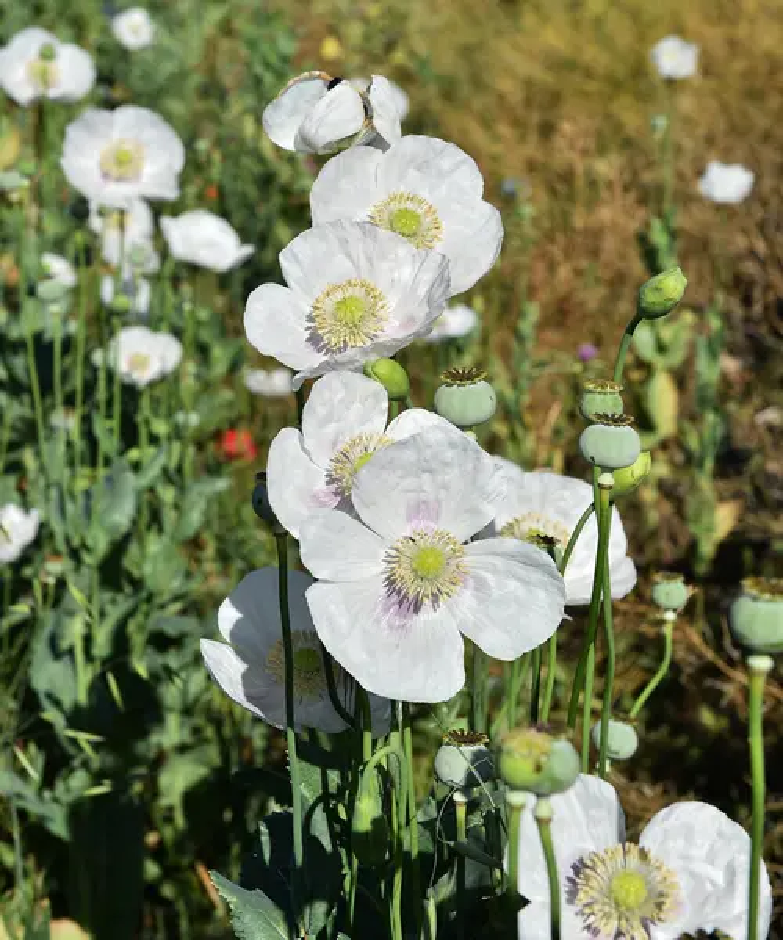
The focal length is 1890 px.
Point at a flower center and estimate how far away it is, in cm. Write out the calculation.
Pixel: (425, 569)
Edges: (387, 591), (462, 547)
Size in pixels = √((462 - 387)² + (591 - 547)²) = 87 px
Real size ≈ 3.3 cm
Distance from the camera = focal length · real size / size in pixels = 1890 · 3.3 / 87 = 71.7 cm
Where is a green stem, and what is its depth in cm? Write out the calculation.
Pixel: (658, 674)
Edges: (633, 718), (674, 621)
Size in pixels = √((674 - 633)² + (718 - 621)²) = 105 px
Real size ≈ 4.5 cm
Distance from the camera = focal length · real size / size in pixels = 1890 · 4.5 / 105 = 81.0 cm
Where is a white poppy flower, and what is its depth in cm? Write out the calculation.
Pixel: (425, 572)
Edges: (406, 437), (443, 701)
Size in pixels = √((443 - 406)² + (701 - 437)²) = 267 px
Real size ≈ 9.9 cm
Distance from the camera = focal length · real size / size in pixels = 1890 · 9.9 / 267 = 70.1 cm
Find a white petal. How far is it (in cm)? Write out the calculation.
Pixel: (387, 643)
Edges: (307, 594), (461, 686)
Size in pixels = √((461 - 307)² + (686 - 594)²) = 179 px
Real size ≈ 6.7 cm
Distance from the camera = focal length · real size / size in pixels = 1890 · 6.7 / 179 = 70.7 cm
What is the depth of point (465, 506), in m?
0.708
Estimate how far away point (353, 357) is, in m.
0.752
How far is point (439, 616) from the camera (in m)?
0.718
